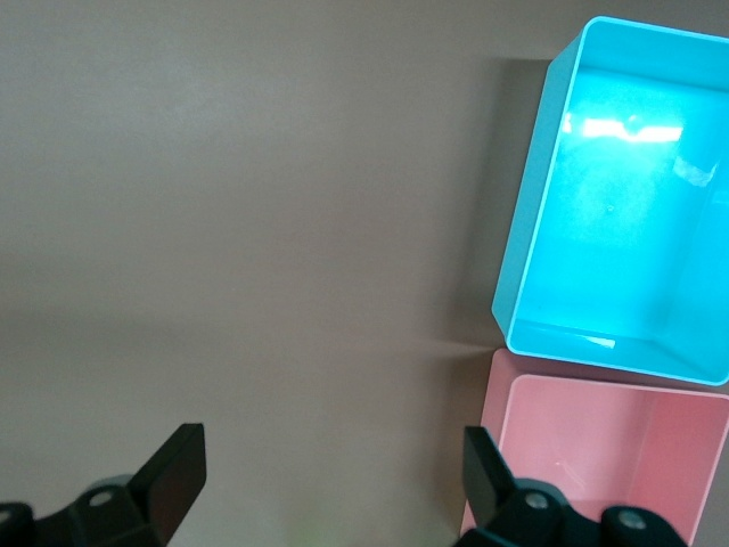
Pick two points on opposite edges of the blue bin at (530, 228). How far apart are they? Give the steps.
Actual size ≈ 32.4 cm
Edges: (606, 367), (662, 27)
Apparent size = sqrt((662 - 606)^2 + (367 - 27)^2) = 345 px
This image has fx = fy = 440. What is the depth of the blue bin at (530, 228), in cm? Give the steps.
Depth = focal length * actual size / apparent size = 440 * 32.4 / 345 = 41.3 cm
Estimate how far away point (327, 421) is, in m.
0.584
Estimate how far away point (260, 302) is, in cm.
54.9
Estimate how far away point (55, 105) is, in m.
0.500
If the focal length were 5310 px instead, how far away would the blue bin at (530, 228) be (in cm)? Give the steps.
Depth = focal length * actual size / apparent size = 5310 * 32.4 / 345 = 498.7 cm
